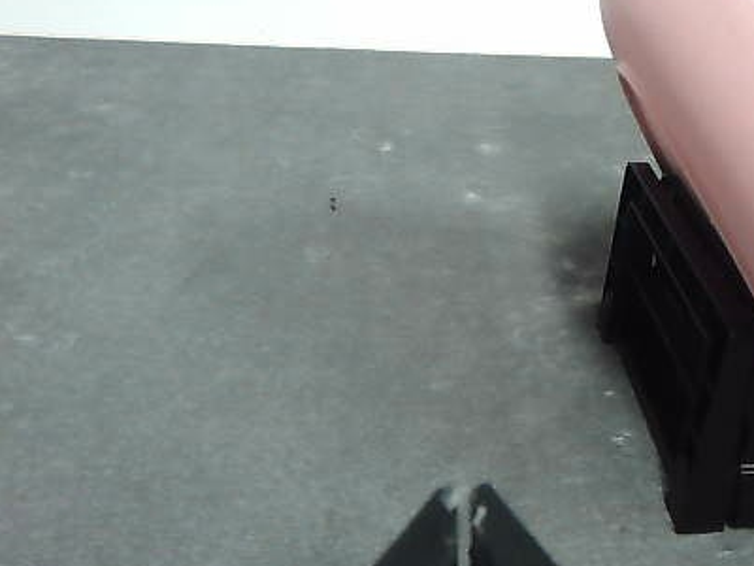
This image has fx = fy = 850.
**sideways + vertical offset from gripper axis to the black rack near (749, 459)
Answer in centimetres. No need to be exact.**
right by 9, down by 7

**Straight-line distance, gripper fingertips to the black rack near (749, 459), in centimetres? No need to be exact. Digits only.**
17

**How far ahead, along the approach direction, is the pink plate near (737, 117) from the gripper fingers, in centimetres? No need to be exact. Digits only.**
10

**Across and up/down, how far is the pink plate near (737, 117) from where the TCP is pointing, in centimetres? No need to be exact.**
right by 6, up by 4

